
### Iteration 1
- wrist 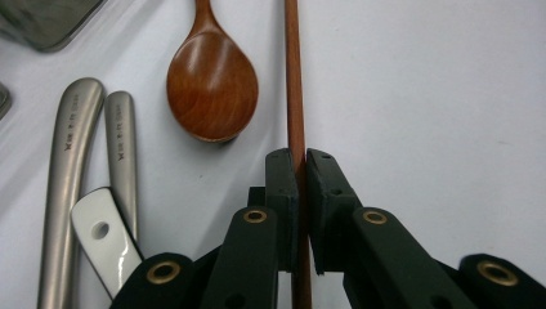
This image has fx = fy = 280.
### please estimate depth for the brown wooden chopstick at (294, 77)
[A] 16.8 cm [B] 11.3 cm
[B] 11.3 cm


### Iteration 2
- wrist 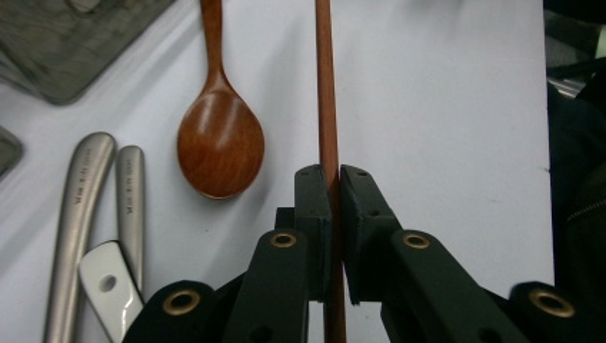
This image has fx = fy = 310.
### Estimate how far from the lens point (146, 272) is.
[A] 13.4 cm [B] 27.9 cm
[A] 13.4 cm

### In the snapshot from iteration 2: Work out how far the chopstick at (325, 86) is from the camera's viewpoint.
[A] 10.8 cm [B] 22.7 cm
[A] 10.8 cm

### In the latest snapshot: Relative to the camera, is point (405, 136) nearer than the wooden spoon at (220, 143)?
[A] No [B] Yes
[A] No


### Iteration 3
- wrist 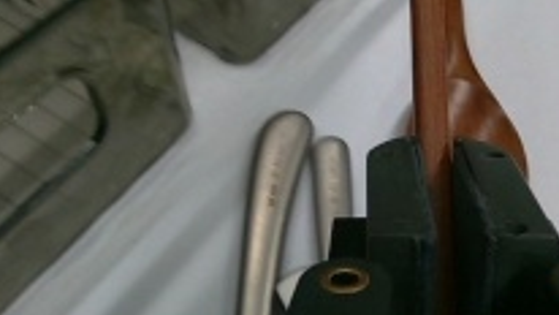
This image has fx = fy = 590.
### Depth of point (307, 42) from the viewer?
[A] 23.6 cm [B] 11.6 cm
[A] 23.6 cm

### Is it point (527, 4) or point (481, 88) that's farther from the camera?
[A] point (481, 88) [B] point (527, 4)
[B] point (527, 4)

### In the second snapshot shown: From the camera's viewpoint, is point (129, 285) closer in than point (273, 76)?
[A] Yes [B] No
[A] Yes

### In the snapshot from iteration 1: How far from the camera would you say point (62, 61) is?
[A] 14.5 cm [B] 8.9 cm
[A] 14.5 cm

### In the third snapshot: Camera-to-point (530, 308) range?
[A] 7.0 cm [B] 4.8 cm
[A] 7.0 cm

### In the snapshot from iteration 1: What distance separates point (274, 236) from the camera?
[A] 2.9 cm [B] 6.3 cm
[B] 6.3 cm

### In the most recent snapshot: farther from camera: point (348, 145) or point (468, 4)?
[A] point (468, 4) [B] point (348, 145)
[A] point (468, 4)

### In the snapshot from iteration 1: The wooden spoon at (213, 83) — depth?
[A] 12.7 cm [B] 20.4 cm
[A] 12.7 cm

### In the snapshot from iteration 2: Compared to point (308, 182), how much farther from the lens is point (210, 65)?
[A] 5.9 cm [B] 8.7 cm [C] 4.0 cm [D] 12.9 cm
[B] 8.7 cm

